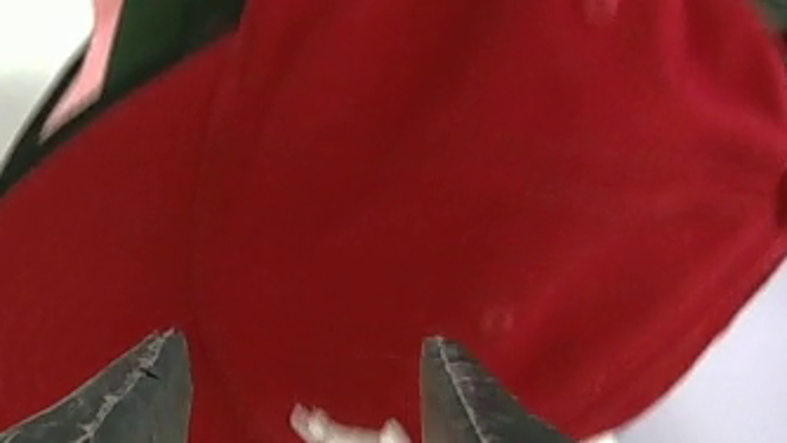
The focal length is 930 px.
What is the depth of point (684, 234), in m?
0.20
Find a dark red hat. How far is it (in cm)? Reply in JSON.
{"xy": [491, 121], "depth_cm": 19.3}
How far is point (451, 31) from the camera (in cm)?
20.0
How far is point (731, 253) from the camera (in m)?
0.20
